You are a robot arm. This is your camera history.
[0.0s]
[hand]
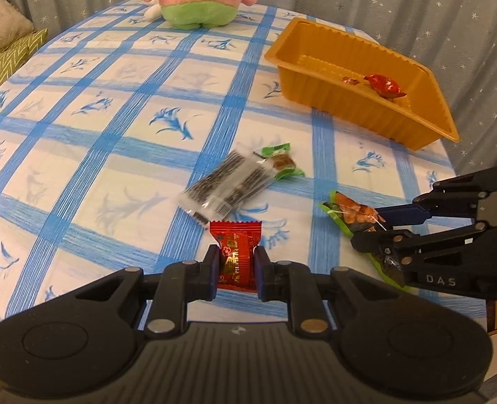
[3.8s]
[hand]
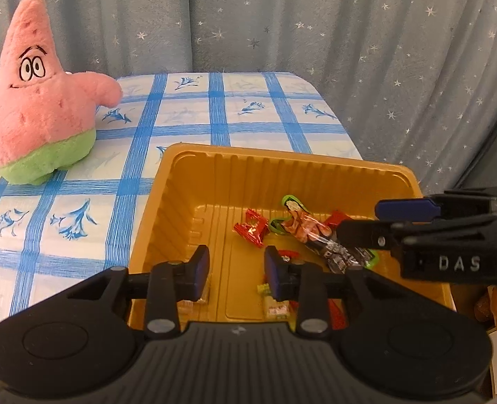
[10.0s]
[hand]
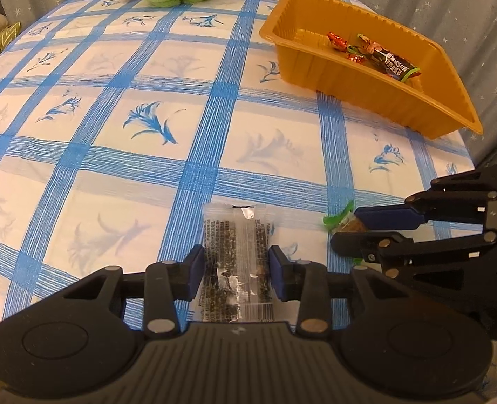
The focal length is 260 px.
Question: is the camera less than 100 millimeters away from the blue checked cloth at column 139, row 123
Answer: No.

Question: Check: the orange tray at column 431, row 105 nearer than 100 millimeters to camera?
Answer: No.

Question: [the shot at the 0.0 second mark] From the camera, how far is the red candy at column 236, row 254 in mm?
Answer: Approximately 147 millimeters.

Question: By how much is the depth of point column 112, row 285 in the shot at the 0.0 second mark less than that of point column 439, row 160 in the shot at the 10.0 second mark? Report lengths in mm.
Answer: 170 millimeters.

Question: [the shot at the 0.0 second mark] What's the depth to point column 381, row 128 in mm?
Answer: Approximately 308 millimeters.

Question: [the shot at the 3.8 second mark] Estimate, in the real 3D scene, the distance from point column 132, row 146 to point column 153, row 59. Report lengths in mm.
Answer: Approximately 254 millimeters.

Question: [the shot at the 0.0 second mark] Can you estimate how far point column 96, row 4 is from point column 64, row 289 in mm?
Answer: Approximately 1039 millimeters.

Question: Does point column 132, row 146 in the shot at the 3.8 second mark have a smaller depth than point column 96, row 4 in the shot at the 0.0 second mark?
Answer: Yes.

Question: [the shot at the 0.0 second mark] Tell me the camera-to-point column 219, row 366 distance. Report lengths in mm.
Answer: Approximately 49 millimeters.

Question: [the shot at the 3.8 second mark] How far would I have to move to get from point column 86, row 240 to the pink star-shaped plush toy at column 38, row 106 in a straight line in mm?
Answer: Approximately 163 millimeters.

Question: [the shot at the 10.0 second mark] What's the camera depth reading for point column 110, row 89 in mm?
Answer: Approximately 241 millimeters.

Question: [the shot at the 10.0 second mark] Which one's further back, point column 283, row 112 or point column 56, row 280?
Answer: Point column 283, row 112.

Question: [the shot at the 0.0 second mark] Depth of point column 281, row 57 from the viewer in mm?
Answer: Approximately 301 millimeters.

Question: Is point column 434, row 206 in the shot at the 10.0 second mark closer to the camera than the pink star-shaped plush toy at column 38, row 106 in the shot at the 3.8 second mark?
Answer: Yes.

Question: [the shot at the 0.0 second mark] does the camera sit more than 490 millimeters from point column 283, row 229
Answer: No.

